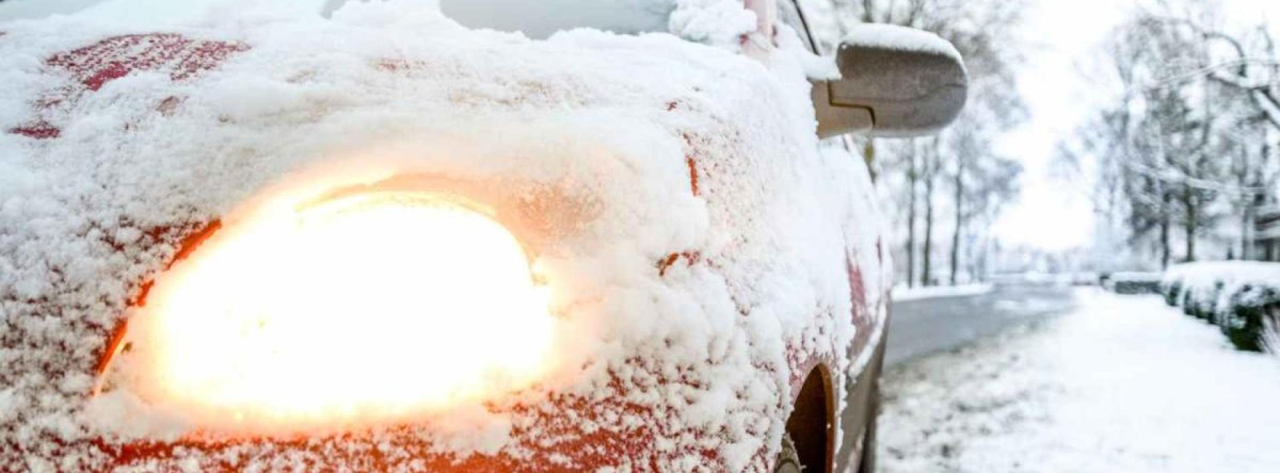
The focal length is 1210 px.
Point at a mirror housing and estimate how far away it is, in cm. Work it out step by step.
Pixel: (891, 84)
Opposite edges: (813, 100), (967, 70)
Span in pixels = sqrt((967 - 813)^2 + (100 - 70)^2) = 157 px
Real span ≈ 23.2 cm
Distance from the camera = focal length * real span / span in pixels = 1210 * 23.2 / 157 = 178.8 cm
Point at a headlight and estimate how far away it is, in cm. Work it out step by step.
Pixel: (342, 315)
Opposite edges: (127, 342), (542, 292)
Span in pixels = sqrt((542 - 127)^2 + (342 - 292)^2) = 418 px
Real span ≈ 37.8 cm
Distance from the camera = focal length * real span / span in pixels = 1210 * 37.8 / 418 = 109.4 cm
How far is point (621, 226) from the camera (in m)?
1.157
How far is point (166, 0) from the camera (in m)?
1.702
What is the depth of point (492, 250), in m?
1.134
